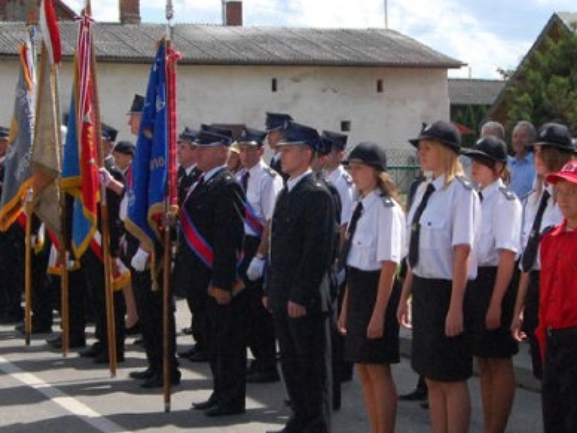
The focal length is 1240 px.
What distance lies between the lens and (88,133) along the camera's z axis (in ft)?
36.9

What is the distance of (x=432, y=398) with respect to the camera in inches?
278

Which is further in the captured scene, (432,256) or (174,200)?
(174,200)

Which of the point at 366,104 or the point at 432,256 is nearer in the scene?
the point at 432,256

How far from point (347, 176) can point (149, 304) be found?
2.13 meters

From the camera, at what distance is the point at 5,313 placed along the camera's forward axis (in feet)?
49.0

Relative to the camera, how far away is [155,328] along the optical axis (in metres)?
10.5

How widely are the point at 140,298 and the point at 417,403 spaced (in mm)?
2531

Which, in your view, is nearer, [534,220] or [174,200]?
[534,220]

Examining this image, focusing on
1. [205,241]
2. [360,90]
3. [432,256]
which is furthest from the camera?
[360,90]

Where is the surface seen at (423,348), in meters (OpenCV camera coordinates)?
(0.77, 0.75, 7.02)

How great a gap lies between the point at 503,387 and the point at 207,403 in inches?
105

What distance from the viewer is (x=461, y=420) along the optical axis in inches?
271

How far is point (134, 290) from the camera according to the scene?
35.2 ft

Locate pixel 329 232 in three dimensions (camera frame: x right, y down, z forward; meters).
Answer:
(0.27, 0.11, 8.07)

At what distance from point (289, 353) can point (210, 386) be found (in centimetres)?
226

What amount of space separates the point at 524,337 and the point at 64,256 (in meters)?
4.23

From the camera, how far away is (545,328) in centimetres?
637

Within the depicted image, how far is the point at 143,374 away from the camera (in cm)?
1066

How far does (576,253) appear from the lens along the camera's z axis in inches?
241

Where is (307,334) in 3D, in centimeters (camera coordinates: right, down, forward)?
(12, 77, 812)

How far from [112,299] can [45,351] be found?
2.00m

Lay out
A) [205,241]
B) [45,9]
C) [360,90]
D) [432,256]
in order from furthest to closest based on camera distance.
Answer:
[360,90] → [45,9] → [205,241] → [432,256]
